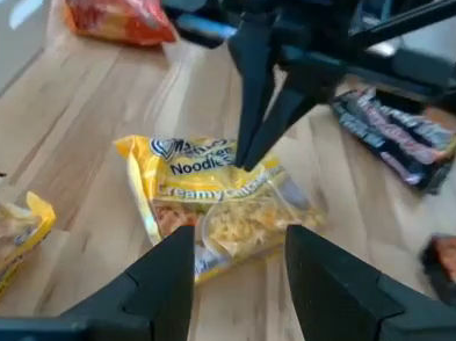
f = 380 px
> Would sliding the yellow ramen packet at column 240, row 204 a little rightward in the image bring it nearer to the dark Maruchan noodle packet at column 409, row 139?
yes
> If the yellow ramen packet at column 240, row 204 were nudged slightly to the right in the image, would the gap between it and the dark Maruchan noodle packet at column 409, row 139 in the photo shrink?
yes
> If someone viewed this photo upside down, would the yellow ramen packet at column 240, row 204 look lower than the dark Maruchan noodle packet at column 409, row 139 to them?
no
